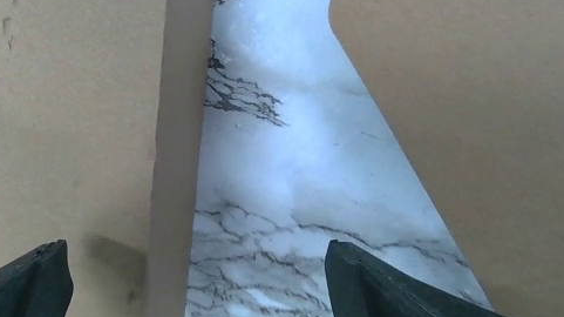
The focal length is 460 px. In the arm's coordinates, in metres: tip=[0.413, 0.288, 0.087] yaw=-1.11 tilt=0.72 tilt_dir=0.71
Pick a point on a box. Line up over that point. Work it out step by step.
Box: at (460, 8)
Where the gripper would land: (233, 210)
Gap right in the image ~ 0.073 m
Gap up in the image ~ 0.070 m
Image right, in the arm's axes = (cos(yaw), sin(yaw)) = (cos(-1.11), sin(-1.11)) = (0.445, -0.896)
Image up, in the arm's axes = (-sin(yaw), cos(yaw)) = (0.896, 0.445)
Move = gap right * image right + gap up * image up = 0.073 * (0.445, -0.896) + 0.070 * (0.896, 0.445) = (0.095, -0.034) m
Goal = tip + move = (0.413, 0.288) + (0.095, -0.034) = (0.508, 0.254) m
Distance to move = sqrt(0.095**2 + (-0.034)**2) = 0.101 m
Lined up before moving (within 0.02 m)? 0.101 >= 0.02, so no
